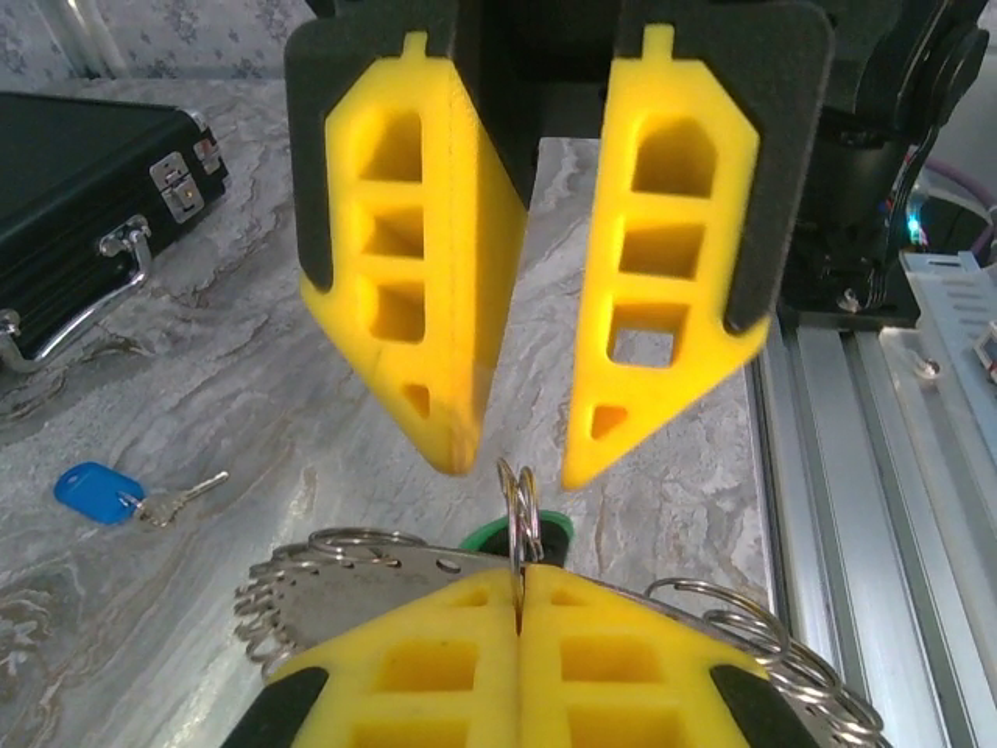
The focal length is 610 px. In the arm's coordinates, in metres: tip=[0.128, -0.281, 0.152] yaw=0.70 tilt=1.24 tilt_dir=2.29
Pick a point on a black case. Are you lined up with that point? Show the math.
Black case: at (105, 179)
Where the gripper would land if it went straight down: below the picture
Offset right in the picture ≈ -0.247 m
Offset up in the picture ≈ 0.294 m
Picture right, in the arm's axes = (cos(yaw), sin(yaw)) = (cos(0.70), sin(0.70)) = (0.765, 0.644)
Picture up, in the arm's axes = (-sin(yaw), cos(yaw)) = (-0.644, 0.765)
Move = offset right * picture right + offset up * picture up = -0.247 * (0.765, 0.644) + 0.294 * (-0.644, 0.765) = (-0.378, 0.066) m
Target = tip + move = (0.128, -0.281) + (-0.378, 0.066) = (-0.250, -0.215) m
Distance to move = sqrt((-0.378)^2 + 0.066^2) = 0.384 m
Lined up (within 0.02 m)? 0.384 >= 0.02, so no
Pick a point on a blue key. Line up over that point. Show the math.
Blue key: at (91, 490)
Where the gripper would land if it went straight down: below the picture
Offset right in the picture ≈ -0.202 m
Offset up in the picture ≈ 0.118 m
Picture right, in the arm's axes = (cos(yaw), sin(yaw)) = (cos(0.70), sin(0.70)) = (0.765, 0.644)
Picture up, in the arm's axes = (-sin(yaw), cos(yaw)) = (-0.644, 0.765)
Move = offset right * picture right + offset up * picture up = -0.202 * (0.765, 0.644) + 0.118 * (-0.644, 0.765) = (-0.231, -0.040) m
Target = tip + move = (0.128, -0.281) + (-0.231, -0.040) = (-0.103, -0.321) m
Distance to move = sqrt((-0.231)^2 + (-0.040)^2) = 0.234 m
Lined up before moving (within 0.02 m)? 0.234 >= 0.02, so no
